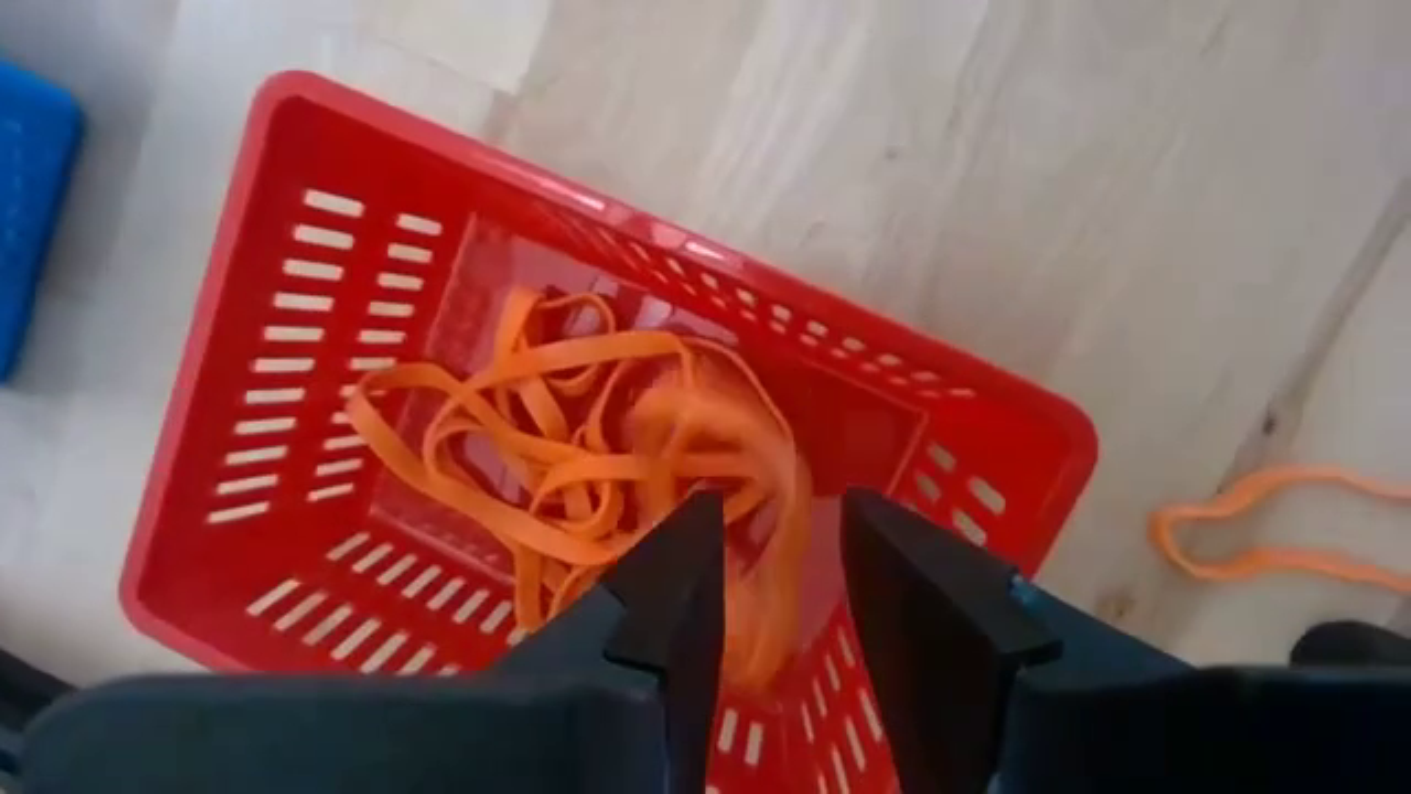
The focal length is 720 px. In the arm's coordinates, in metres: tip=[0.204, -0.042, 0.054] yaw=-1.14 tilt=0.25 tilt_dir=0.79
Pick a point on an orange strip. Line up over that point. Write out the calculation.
Orange strip: at (708, 431)
Spot straight below the gripper: (777, 457)
Gap right in the picture ≈ -0.016 m
Gap up in the picture ≈ 0.006 m
Picture right, in the arm's axes = (cos(yaw), sin(yaw)) = (cos(-1.14), sin(-1.14)) = (0.418, -0.909)
Picture up, in the arm's axes = (-sin(yaw), cos(yaw)) = (0.909, 0.418)
Move = gap right * picture right + gap up * picture up = -0.016 * (0.418, -0.909) + 0.006 * (0.909, 0.418) = (-0.001, 0.017) m
Goal = tip + move = (0.204, -0.042) + (-0.001, 0.017) = (0.203, -0.025) m
Distance to move = sqrt((-0.001)^2 + 0.017^2) = 0.017 m
Lined up before moving (within 0.02 m)? 0.017 < 0.02, so yes
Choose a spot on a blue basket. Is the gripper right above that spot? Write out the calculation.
Blue basket: at (40, 120)
Spot straight below the gripper: (777, 457)
Gap right in the picture ≈ -0.184 m
Gap up in the picture ≈ 0.081 m
Picture right, in the arm's axes = (cos(yaw), sin(yaw)) = (cos(-1.14), sin(-1.14)) = (0.418, -0.909)
Picture up, in the arm's axes = (-sin(yaw), cos(yaw)) = (0.909, 0.418)
Move = gap right * picture right + gap up * picture up = -0.184 * (0.418, -0.909) + 0.081 * (0.909, 0.418) = (-0.003, 0.201) m
Goal = tip + move = (0.204, -0.042) + (-0.003, 0.201) = (0.201, 0.159) m
Distance to move = sqrt((-0.003)^2 + 0.201^2) = 0.201 m
Lined up (within 0.02 m)? 0.201 >= 0.02, so no
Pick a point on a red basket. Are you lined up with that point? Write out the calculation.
Red basket: at (300, 572)
Spot straight below the gripper: (777, 457)
Gap right in the picture ≈ -0.110 m
Gap up in the picture ≈ -0.026 m
Picture right, in the arm's axes = (cos(yaw), sin(yaw)) = (cos(-1.14), sin(-1.14)) = (0.418, -0.909)
Picture up, in the arm's axes = (-sin(yaw), cos(yaw)) = (0.909, 0.418)
Move = gap right * picture right + gap up * picture up = -0.110 * (0.418, -0.909) + (-0.026) * (0.909, 0.418) = (-0.070, 0.089) m
Goal = tip + move = (0.204, -0.042) + (-0.070, 0.089) = (0.134, 0.047) m
Distance to move = sqrt((-0.070)^2 + 0.089^2) = 0.113 m
Lined up (within 0.02 m)? 0.113 >= 0.02, so no
